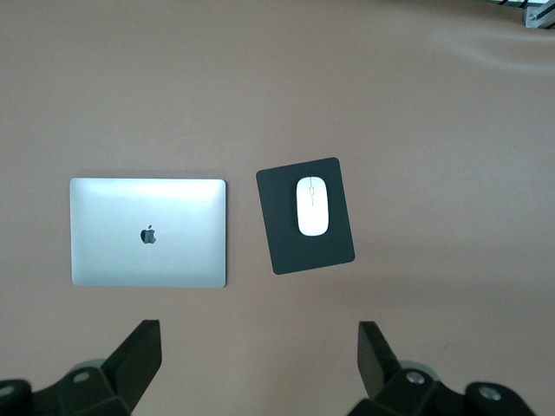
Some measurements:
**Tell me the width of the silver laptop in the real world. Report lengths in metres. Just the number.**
0.208

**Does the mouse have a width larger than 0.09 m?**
No

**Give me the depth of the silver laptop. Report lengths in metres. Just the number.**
0.653

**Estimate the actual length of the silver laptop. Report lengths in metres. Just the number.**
0.305

